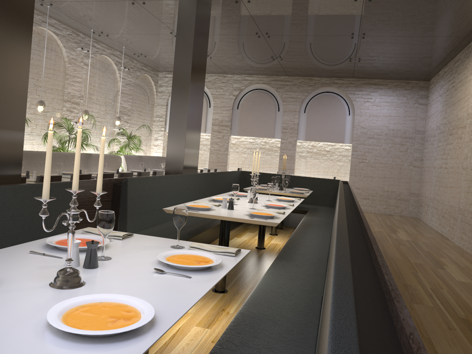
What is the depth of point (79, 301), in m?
1.257
